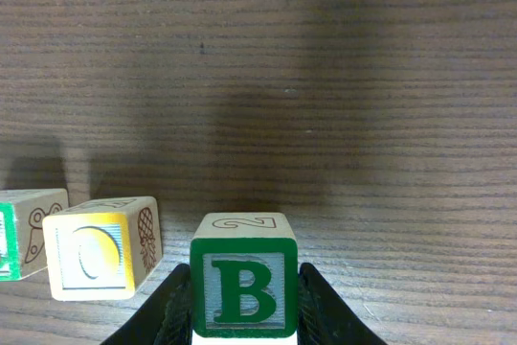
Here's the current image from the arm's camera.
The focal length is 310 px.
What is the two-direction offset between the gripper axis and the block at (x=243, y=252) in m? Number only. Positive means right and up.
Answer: (0.002, 0.017)
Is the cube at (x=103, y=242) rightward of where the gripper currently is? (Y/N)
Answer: N
